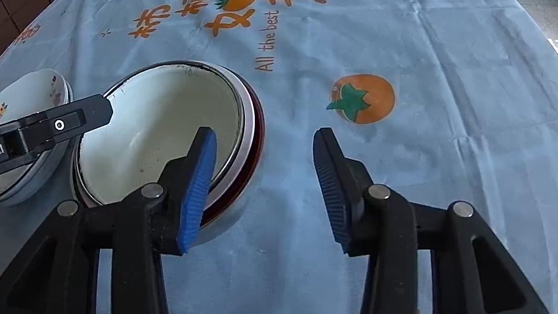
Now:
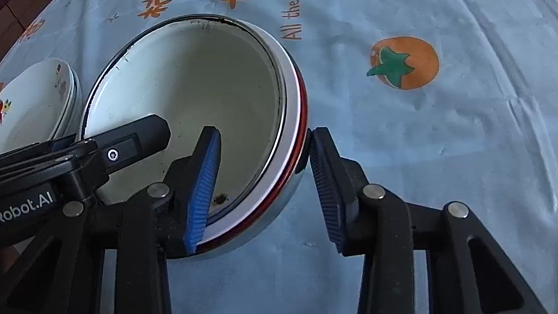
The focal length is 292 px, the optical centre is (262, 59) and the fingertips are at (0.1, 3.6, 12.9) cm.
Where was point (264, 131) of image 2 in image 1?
[225, 155]
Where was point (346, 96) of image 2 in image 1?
[304, 126]
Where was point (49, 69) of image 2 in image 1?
[45, 79]
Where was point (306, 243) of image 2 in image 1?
[258, 249]
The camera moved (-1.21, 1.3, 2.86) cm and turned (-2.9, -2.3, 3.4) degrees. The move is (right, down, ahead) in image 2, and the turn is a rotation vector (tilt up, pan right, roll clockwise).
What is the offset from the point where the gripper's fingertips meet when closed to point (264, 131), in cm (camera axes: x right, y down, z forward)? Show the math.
Match in image 1: (225, 155)
Lens distortion: small
With the camera's turn undone = (225, 155) rotated by (2.9, 2.3, -3.4) degrees = (243, 140)
Shift in x = 243 - 264 = -21 px
Pixels from centre = 243 - 262 = -19 px
Depth = (focal length * move right - pixels from centre * move ahead) / shift = (292 * (-1.21) - (-19) * 2.86) / (-21) = (-353.32 - (-54.34)) / (-21) = -298.98 / (-21) = 14.2 cm
Right of the camera = (x - centre x) * depth / focal length = (264 - 262) * 14.2 / 292 = 0.1 cm
Down from the camera = (y - centre y) * depth / focal length = (131 - 59) * 14.2 / 292 = 3.5 cm
From the fingertips = (right, down, depth) - fingertips = (0.1, 3.5, 14.2) - (0.1, 3.6, 12.9) = (0.0, -0.1, 1.3) cm
Between the fingers? maybe
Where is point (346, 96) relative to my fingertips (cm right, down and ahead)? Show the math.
Match in image 1: (304, 126)
Lens distortion: small
With the camera's turn undone = (304, 126) rotated by (2.9, 2.3, -3.4) degrees = (319, 108)
Shift in x = 319 - 346 = -27 px
Pixels from centre = 319 - 262 = 57 px
Depth = (focal length * move right - pixels from centre * move ahead) / shift = (292 * (-1.21) - 57 * 2.86) / (-27) = (-353.32 - 163.02) / (-27) = -516.34 / (-27) = 19.1 cm
Right of the camera ~ 5.7 cm
Down from the camera ~ 2.5 cm
From the fingertips = (right, down, depth) - fingertips = (5.7, 2.5, 19.1) - (0.1, 3.6, 12.9) = (5.6, -1.1, 6.2) cm
Between the fingers? no
